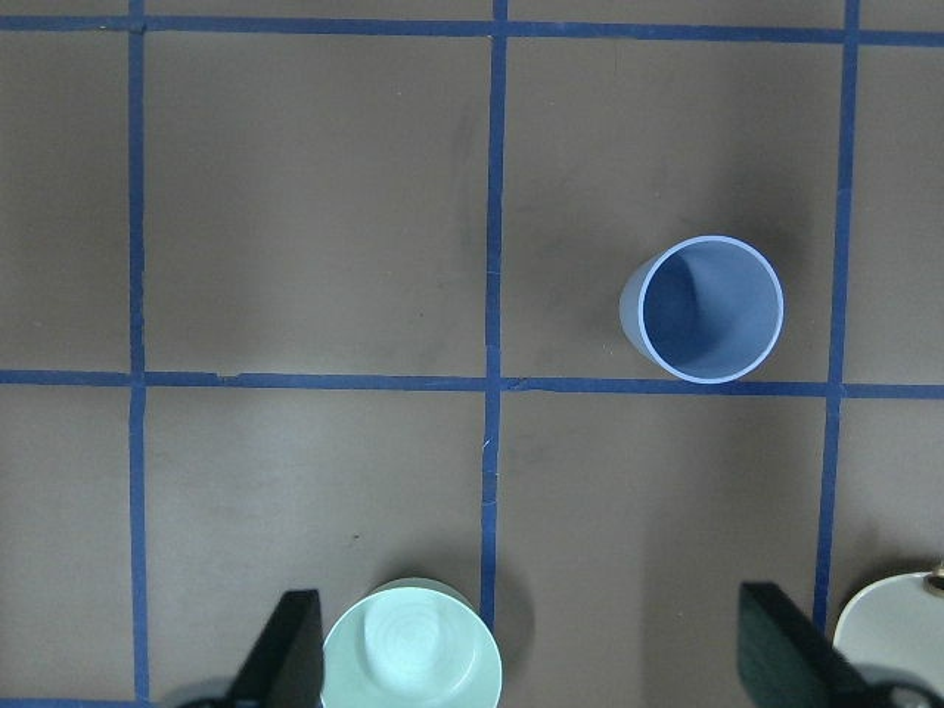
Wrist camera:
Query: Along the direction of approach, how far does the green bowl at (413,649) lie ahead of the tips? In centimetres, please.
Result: around 31.0 centimetres
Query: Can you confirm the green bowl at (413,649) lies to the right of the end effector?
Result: no
